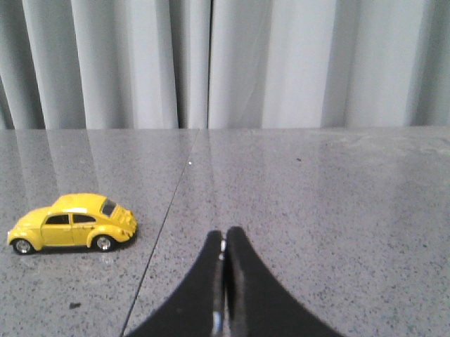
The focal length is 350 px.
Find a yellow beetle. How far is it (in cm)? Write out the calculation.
Pixel: (81, 219)
Edges: (71, 193), (72, 245)
Size in the image = √((72 - 71)² + (245 - 193)²) = 52 px
Actual size ≈ 4.8 cm
Distance = focal length · actual size / size in the image = 350 · 4.8 / 52 = 32.3 cm
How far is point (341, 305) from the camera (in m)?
0.241
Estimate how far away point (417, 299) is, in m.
0.245
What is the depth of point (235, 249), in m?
0.096
